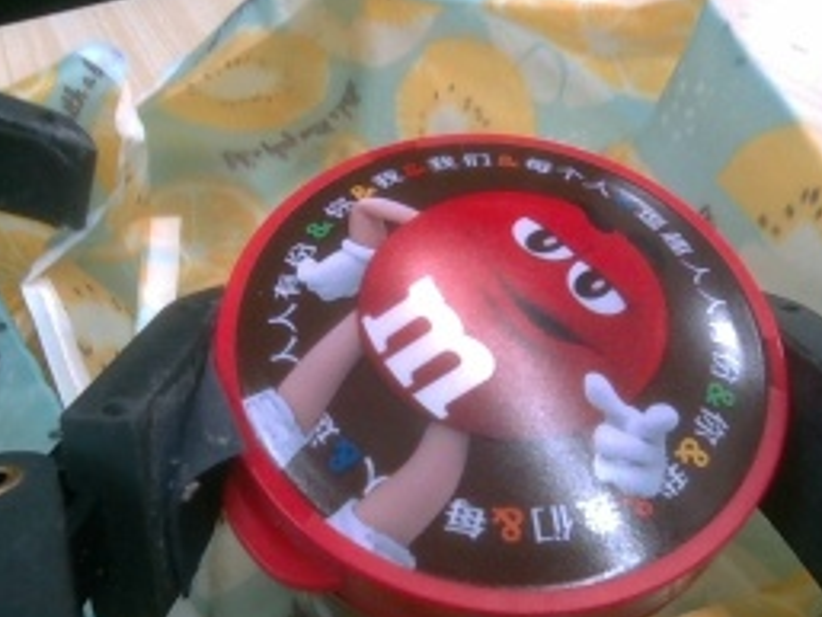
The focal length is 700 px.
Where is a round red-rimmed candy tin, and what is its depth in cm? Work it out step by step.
Position in the image: (503, 353)
Opposite edges: (231, 396), (785, 396)
Size in pixels = 785 - 231 = 554 px
Physical size ≈ 5.7 cm
Distance = focal length · physical size / size in pixels = 700 · 5.7 / 554 = 7.2 cm
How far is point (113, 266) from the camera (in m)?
0.154
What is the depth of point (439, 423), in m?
0.066
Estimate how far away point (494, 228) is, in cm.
7.8
